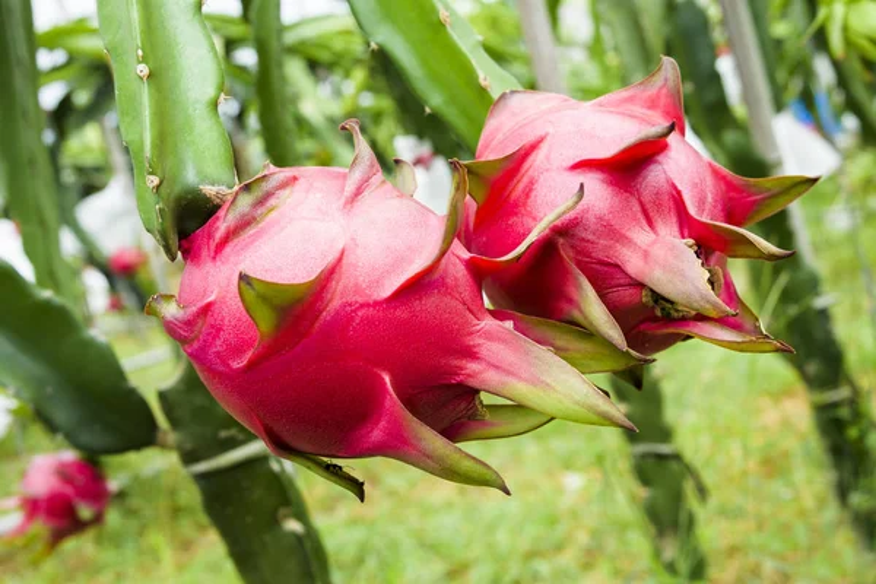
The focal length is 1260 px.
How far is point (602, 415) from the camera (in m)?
0.384
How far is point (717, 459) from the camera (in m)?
1.068
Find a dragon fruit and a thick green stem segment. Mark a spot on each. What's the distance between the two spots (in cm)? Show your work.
Dragon fruit: at (361, 326), depth ≈ 38.9 cm
Thick green stem segment: at (663, 479), depth ≈ 71.2 cm
Difference in the image plane ≈ 17.9 cm
Depth difference = 71.2 - 38.9 = 32.3 cm
Straight-line distance = √(difference in the image plane² + depth difference²) = √(17.9² + 32.3²) = 36.9 cm
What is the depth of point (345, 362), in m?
0.390
